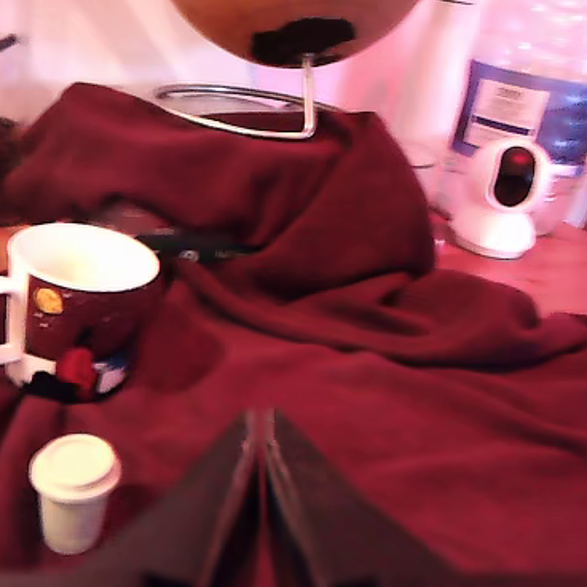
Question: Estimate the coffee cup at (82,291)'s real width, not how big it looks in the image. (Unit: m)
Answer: about 0.077 m

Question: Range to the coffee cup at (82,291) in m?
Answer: about 0.370 m

